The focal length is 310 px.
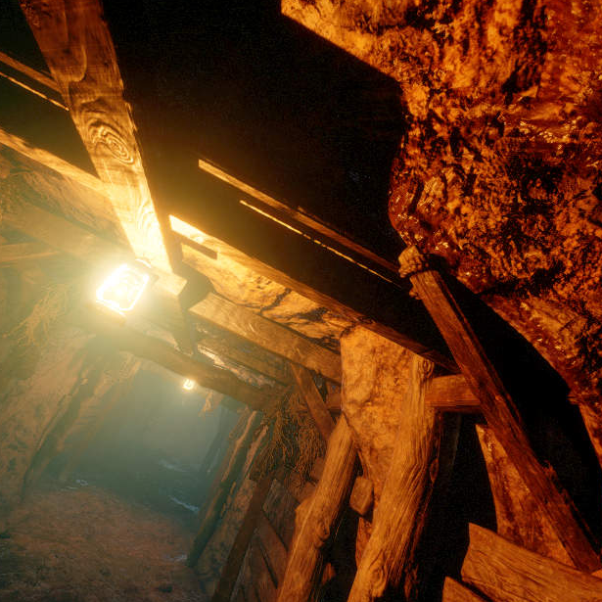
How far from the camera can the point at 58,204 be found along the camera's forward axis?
332 centimetres

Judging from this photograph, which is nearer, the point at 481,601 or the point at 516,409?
the point at 516,409

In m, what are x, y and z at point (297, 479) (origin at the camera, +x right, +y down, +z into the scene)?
(-0.05, 2.26, 3.99)

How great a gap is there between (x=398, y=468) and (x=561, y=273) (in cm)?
135

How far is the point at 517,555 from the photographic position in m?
1.34

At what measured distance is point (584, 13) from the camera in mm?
745

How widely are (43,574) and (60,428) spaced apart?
3122 millimetres

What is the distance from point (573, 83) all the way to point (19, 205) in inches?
158

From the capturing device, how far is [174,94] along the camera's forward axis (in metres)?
1.59

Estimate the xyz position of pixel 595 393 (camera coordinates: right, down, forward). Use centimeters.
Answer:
(92, 29, 98)

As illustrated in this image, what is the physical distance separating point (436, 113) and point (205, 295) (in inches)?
105

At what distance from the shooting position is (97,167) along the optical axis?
1378mm

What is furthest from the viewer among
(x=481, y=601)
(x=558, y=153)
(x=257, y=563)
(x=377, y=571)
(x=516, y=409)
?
(x=257, y=563)

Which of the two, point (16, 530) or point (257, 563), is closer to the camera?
point (257, 563)

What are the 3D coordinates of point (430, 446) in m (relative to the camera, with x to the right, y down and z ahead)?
(0.75, 0.84, 1.82)

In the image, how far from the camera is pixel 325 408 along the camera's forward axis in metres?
3.71

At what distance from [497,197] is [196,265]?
2620mm

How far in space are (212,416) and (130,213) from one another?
2420 centimetres

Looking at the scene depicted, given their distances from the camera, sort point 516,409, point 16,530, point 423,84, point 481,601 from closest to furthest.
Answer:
point 423,84 < point 516,409 < point 481,601 < point 16,530

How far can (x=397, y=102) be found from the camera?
1.17 meters

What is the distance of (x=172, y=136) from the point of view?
1398 mm

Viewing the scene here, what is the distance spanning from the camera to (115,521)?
318 inches

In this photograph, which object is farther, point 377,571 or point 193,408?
point 193,408
